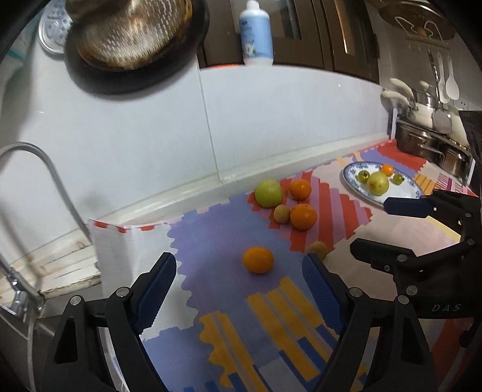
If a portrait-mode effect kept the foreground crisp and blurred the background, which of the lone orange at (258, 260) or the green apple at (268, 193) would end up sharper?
the lone orange

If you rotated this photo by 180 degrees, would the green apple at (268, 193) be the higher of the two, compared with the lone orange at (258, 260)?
no

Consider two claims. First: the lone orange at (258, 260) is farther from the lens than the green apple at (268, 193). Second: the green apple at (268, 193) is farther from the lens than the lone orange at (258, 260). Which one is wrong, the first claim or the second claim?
the first claim

